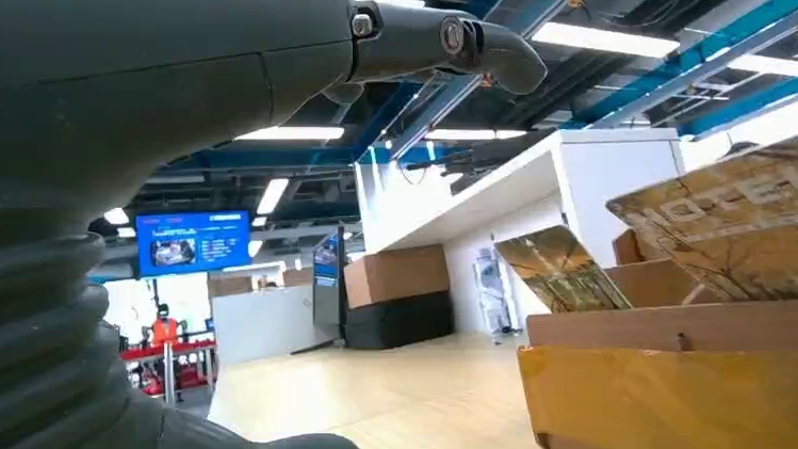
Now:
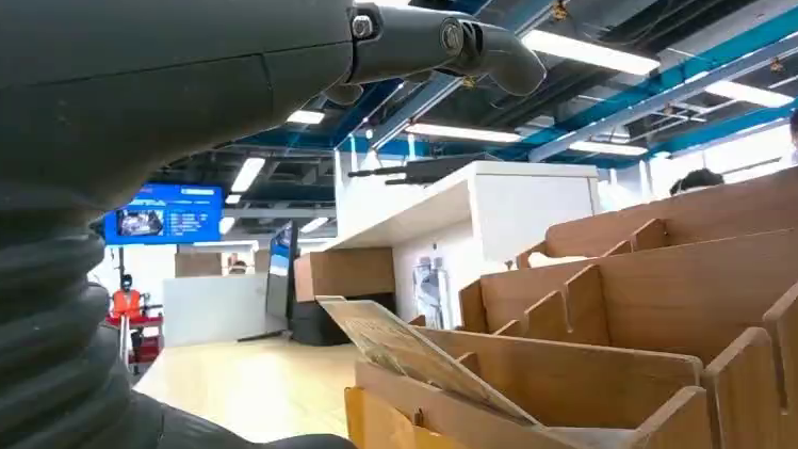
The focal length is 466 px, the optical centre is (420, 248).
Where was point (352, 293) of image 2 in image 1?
[407, 292]
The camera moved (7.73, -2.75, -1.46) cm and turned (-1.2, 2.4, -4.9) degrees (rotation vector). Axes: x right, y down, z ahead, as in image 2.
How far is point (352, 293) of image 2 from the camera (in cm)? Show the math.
Match in image 1: (407, 292)
Lens distortion: small
With the camera's turn undone = (407, 292) rotated by (1.2, -2.4, 4.9) degrees = (384, 280)
Shift in x = 384 - 352 = 32 px
Pixels from centre = 384 - 420 = -36 px
Depth = (focal length × move right - pixels from centre × move ahead) / shift = (466 × 7.73 - (-36) × (-1.46)) / 32 = (3602.18 - 52.56) / 32 = 3549.62 / 32 = 110.9 cm
